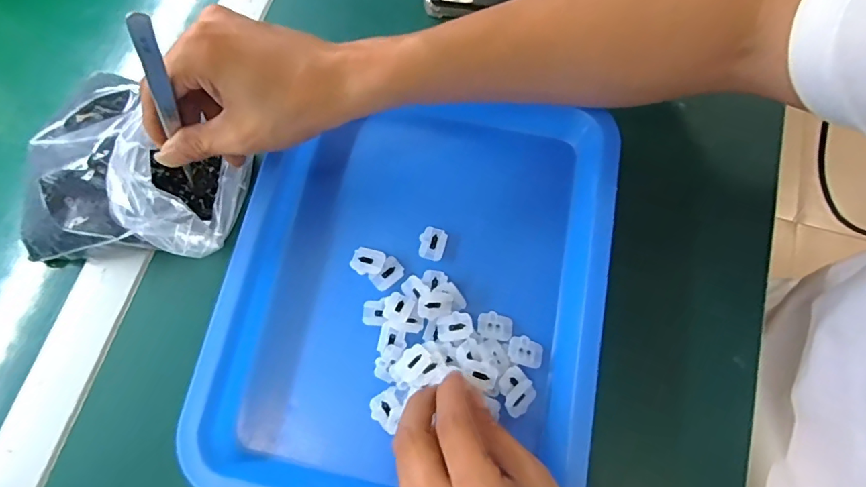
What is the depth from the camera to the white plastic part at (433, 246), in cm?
32.0
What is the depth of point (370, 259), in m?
0.314
